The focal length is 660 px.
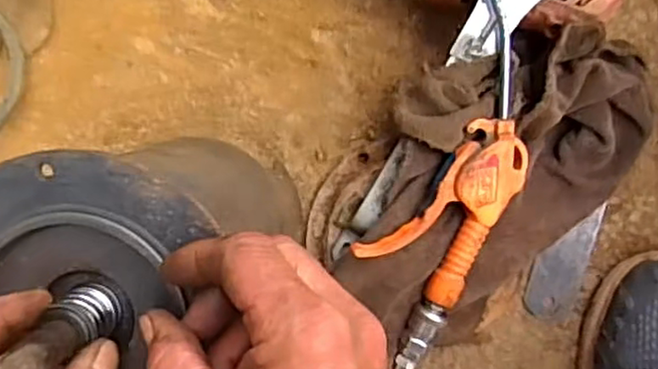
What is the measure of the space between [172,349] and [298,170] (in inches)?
9.49

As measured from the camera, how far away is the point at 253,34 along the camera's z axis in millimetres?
468

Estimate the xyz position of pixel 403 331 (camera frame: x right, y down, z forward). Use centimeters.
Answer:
(4.9, 9.7, 43.1)

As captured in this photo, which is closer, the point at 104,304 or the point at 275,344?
the point at 275,344

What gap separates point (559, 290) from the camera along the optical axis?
0.473 meters

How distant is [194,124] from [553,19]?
0.835 ft

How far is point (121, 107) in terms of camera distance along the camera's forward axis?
18.93 inches

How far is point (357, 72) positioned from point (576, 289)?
8.77 inches

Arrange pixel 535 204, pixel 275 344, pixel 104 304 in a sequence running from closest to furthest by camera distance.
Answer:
pixel 275 344 < pixel 104 304 < pixel 535 204

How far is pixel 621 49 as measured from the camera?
0.426m

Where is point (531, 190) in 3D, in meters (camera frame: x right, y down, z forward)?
(0.137, 0.004, 0.440)

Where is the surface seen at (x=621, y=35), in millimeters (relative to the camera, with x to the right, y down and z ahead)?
(198, -101, 444)

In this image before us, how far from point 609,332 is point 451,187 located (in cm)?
15.8

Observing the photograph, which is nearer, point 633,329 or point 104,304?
point 104,304

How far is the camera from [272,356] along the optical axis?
21.8 cm

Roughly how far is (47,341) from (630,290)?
35.5cm

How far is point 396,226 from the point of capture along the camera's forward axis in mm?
408

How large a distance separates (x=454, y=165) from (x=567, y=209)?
101 millimetres

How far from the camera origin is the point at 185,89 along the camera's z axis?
0.476 metres

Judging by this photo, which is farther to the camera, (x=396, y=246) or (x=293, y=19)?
(x=293, y=19)

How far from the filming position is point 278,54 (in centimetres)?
46.8

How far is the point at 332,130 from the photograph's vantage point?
1.546 ft

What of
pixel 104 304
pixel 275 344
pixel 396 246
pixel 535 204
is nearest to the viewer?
pixel 275 344
